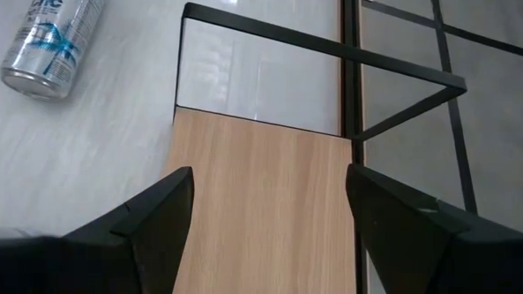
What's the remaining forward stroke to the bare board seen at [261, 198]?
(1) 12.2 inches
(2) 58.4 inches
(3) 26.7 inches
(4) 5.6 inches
4
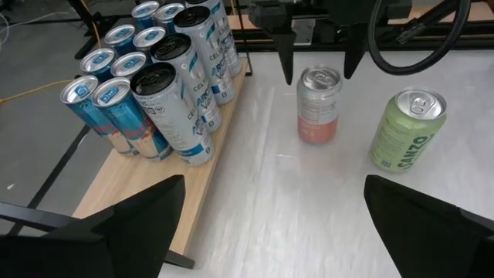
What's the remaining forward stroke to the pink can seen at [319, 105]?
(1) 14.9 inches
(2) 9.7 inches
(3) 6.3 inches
2
